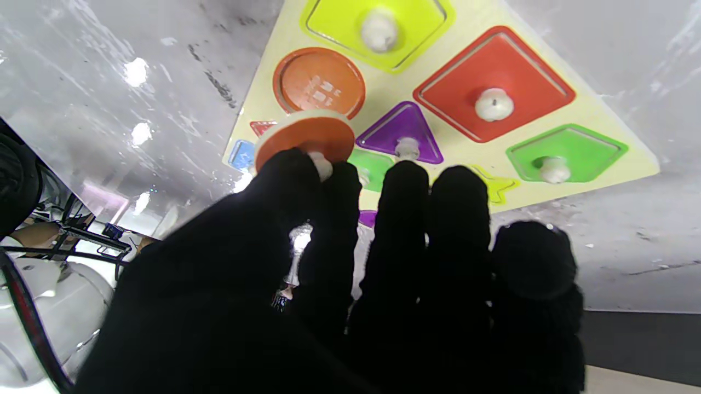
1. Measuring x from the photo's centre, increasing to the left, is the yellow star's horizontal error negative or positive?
negative
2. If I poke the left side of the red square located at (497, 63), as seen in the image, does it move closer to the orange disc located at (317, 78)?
no
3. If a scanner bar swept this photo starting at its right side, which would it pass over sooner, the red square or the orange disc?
the red square
